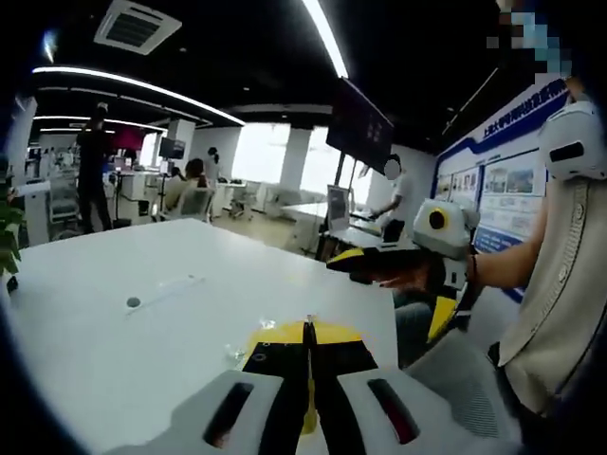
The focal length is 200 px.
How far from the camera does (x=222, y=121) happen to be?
17.150 feet

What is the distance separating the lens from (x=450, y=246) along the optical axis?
192 mm

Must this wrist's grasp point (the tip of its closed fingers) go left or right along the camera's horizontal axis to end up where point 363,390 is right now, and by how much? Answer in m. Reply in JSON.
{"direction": "right", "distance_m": 0.020}

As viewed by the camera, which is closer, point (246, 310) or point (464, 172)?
point (246, 310)

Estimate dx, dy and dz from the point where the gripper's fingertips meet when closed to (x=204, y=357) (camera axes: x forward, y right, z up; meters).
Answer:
(0.151, -0.187, -0.189)

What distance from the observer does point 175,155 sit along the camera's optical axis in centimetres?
288.5

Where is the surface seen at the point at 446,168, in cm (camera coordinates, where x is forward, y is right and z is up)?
(305.8, 266.9, 114.9)

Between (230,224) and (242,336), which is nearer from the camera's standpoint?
(242,336)

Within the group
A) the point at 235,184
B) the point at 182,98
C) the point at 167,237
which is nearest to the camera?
the point at 167,237

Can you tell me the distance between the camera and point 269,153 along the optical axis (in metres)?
5.103

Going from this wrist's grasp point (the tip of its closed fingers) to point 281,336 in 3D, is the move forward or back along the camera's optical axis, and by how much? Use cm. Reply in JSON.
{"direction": "back", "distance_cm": 4.1}

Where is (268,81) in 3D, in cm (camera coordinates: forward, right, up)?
(290.7, -70.8, 269.6)

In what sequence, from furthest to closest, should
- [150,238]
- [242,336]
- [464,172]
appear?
[464,172], [150,238], [242,336]

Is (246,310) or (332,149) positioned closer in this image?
(246,310)

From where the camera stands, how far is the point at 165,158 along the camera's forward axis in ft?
9.135

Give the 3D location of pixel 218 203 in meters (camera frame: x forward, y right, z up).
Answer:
(4.195, -2.005, 0.557)

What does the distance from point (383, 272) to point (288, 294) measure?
0.409m

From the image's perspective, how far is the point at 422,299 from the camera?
3.326ft

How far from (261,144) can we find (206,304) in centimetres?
544.4

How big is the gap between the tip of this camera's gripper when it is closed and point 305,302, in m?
0.458

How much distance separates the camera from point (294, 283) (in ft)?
2.134

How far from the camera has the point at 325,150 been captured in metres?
4.722

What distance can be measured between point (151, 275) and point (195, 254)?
0.751 ft

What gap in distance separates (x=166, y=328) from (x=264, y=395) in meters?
0.415

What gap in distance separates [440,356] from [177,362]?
1.566 ft

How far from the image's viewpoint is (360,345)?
0.235 feet

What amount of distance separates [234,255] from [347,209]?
0.718m
